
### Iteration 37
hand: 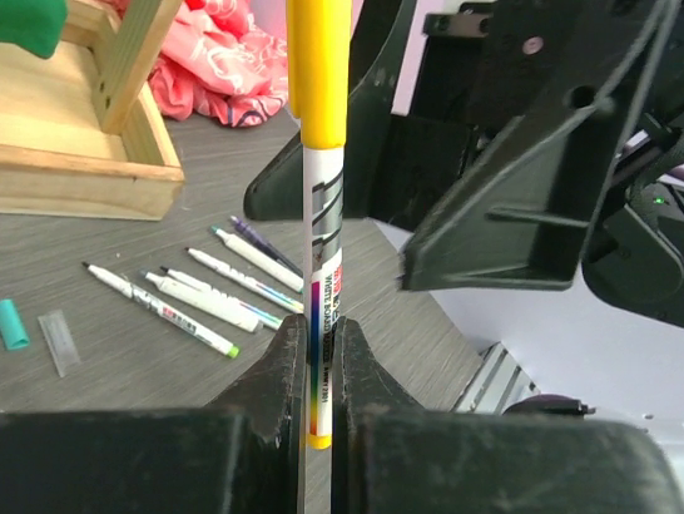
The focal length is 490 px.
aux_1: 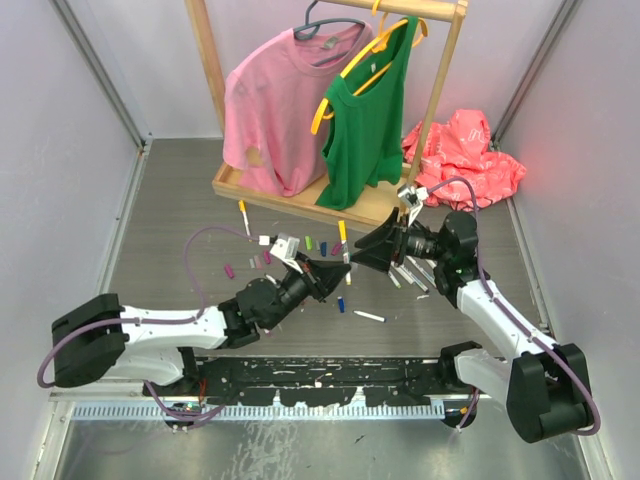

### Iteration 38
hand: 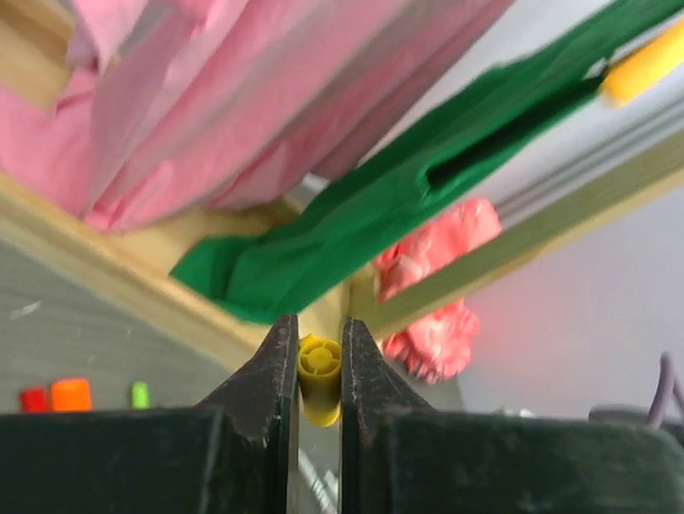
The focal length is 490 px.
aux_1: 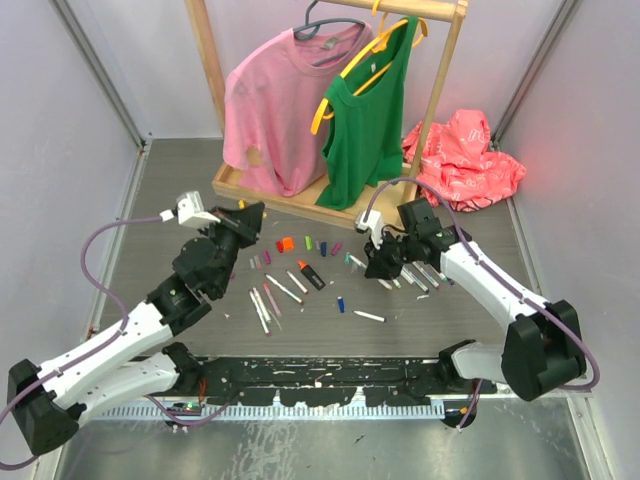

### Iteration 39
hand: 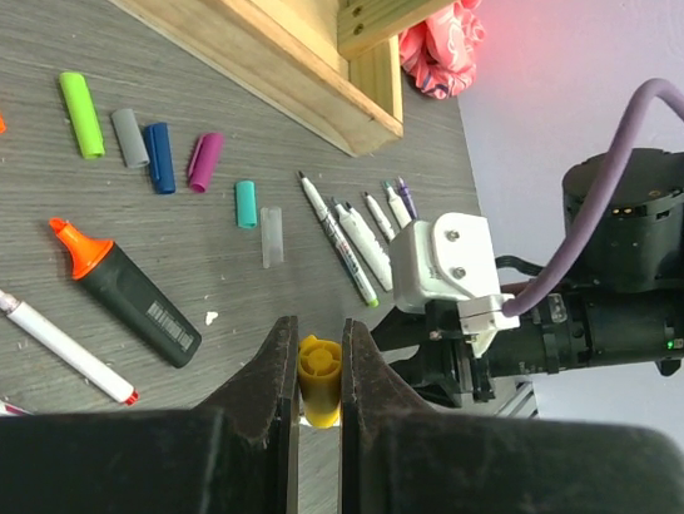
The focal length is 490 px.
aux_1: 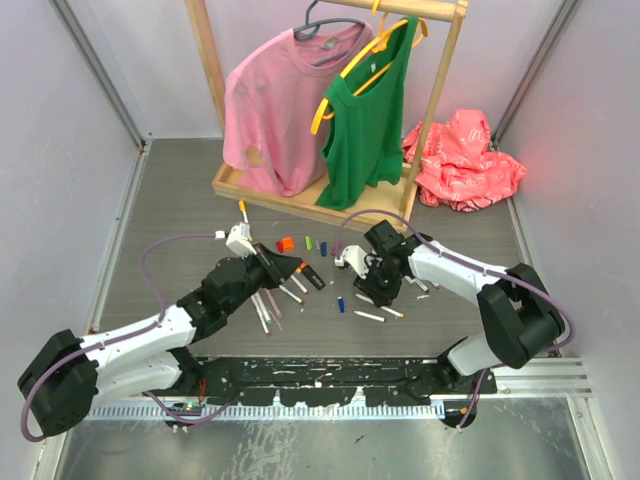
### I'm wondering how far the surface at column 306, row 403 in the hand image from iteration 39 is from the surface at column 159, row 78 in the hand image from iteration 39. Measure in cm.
24.8 cm.

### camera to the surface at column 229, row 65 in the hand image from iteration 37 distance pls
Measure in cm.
53.2 cm.

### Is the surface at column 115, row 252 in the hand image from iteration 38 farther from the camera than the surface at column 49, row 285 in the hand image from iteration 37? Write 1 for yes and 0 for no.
1

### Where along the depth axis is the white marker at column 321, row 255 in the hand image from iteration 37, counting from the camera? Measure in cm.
12.6 cm.

